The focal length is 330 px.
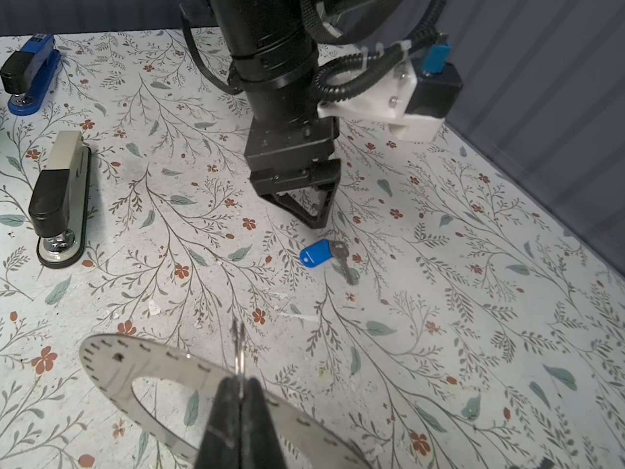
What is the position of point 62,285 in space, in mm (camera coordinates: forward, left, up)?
(265, 232, -45)

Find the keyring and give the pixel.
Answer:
(317, 254)

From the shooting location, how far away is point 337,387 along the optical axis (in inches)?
12.24

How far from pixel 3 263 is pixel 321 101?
316mm

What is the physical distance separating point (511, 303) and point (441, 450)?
195 millimetres

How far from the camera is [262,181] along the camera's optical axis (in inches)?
9.88

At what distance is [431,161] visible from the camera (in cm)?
56.0

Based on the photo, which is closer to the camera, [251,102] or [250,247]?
[251,102]

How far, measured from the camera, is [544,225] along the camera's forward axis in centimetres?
54.7

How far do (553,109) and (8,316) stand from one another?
726 mm

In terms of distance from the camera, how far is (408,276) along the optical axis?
41.0 centimetres

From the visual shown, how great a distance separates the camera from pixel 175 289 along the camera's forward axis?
30.3cm

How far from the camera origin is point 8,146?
0.32 m

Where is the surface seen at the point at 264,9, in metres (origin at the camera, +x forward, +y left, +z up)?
(0.186, 0.029, 0.126)

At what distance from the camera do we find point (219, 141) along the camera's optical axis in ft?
1.44

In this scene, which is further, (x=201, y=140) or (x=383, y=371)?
(x=201, y=140)

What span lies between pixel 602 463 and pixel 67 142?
22.84 inches

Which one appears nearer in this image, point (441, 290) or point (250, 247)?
point (250, 247)

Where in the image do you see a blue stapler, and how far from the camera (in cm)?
(31, 72), 35.1 cm
